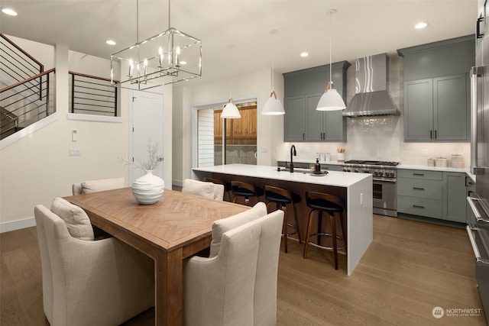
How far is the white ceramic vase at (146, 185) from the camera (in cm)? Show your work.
Endpoints: (148, 170), (148, 204)
Real size ≈ 29.6 cm
Size in the image = 204 - 170 = 34 px
Focal length ≈ 260 px
Depth = focal length * real size / size in the image = 260 * 29.6 / 34 = 226.4 cm
